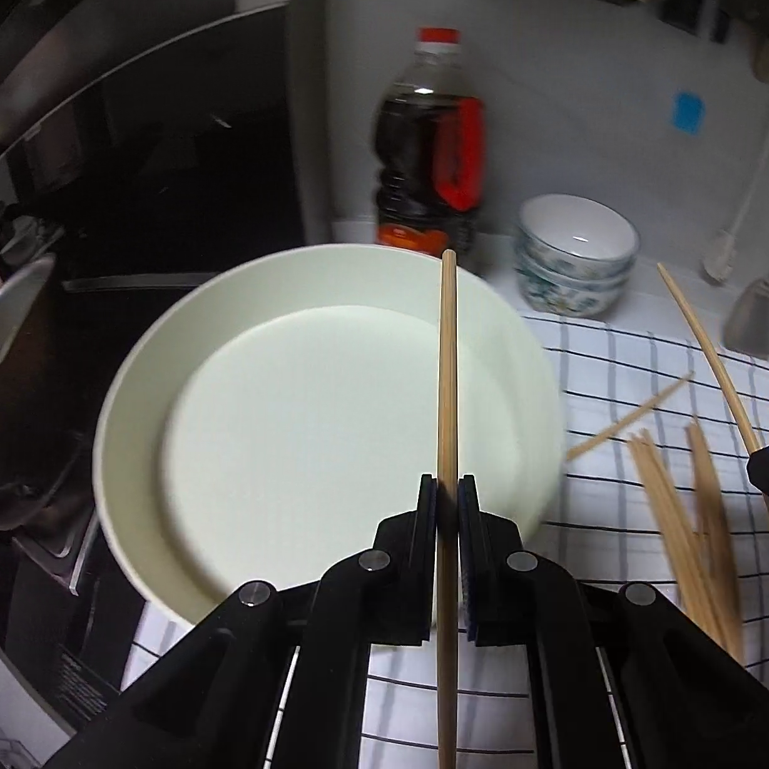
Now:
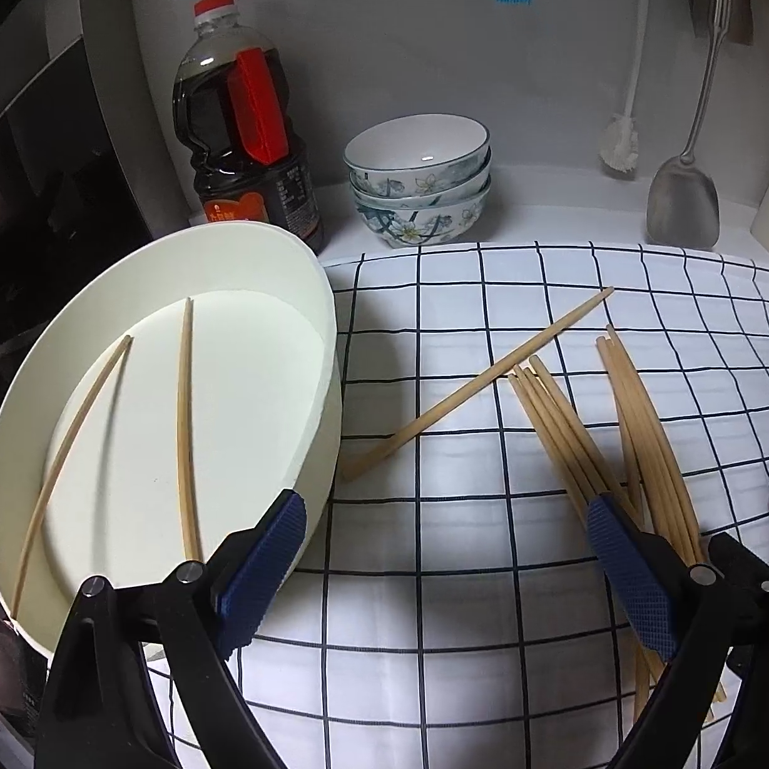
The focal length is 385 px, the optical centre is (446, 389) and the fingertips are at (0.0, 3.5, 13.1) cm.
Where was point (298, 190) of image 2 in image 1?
[471, 237]
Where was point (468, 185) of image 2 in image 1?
[617, 279]
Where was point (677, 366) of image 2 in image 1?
[735, 453]
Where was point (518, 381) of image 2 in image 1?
[633, 446]
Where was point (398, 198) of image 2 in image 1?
[563, 275]
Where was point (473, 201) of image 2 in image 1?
[615, 291]
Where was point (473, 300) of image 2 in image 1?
[602, 373]
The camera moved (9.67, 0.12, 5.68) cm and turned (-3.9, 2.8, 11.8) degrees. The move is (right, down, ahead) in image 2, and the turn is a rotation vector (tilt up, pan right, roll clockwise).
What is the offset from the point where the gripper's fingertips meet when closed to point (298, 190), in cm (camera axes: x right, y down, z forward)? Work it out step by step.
Match in image 1: (471, 237)
Lens distortion: too large to triangulate
Depth ~ 26.7 cm
Right of the camera ~ -12.1 cm
Down from the camera ~ -16.3 cm
From the fingertips = (right, down, depth) - fingertips = (-12.1, -16.3, 26.7) - (0.0, 3.5, 13.1) = (-12.1, -19.8, 13.6) cm
Is that point where the fingertips would close? no
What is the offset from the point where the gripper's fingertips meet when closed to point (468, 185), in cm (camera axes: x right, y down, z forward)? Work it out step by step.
Match in image 1: (617, 279)
Lens distortion: too large to triangulate
Depth ~ 25.7 cm
Right of the camera ~ 1.7 cm
Down from the camera ~ -15.2 cm
From the fingertips = (right, down, depth) - fingertips = (1.7, -15.2, 25.7) - (0.0, 3.5, 13.1) = (1.7, -18.7, 12.6) cm
Is that point where the fingertips would close? no
